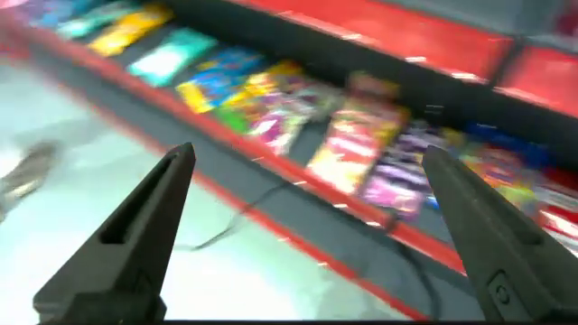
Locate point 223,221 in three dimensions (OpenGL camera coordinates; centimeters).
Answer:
(-24.5, -19.8, -113.5)

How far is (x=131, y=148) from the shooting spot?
1.31 m

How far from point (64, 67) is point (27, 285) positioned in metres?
0.98

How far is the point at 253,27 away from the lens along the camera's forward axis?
0.84m

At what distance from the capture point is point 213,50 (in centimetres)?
89.7

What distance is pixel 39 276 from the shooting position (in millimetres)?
1093

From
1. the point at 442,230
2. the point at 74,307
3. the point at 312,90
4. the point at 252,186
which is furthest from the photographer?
the point at 252,186

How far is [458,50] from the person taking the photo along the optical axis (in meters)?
0.26

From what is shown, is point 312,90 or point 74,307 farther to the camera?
point 312,90

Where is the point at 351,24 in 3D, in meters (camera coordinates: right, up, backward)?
(0.065, 0.148, -0.304)

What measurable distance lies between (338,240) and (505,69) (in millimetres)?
795

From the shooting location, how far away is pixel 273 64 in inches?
33.26

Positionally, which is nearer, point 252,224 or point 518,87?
point 518,87

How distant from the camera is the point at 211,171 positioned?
113.3 centimetres

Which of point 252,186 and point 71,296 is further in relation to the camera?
point 252,186

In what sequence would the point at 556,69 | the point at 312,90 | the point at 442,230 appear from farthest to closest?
the point at 312,90 > the point at 442,230 > the point at 556,69

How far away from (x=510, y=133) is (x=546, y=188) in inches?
5.05

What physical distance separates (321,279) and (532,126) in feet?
2.38

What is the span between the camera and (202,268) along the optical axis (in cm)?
107.4

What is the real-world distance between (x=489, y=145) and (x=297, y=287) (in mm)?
713

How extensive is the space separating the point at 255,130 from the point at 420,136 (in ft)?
1.25

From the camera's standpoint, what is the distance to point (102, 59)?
0.92m

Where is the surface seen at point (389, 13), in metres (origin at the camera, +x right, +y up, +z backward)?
(0.097, 0.148, -0.282)
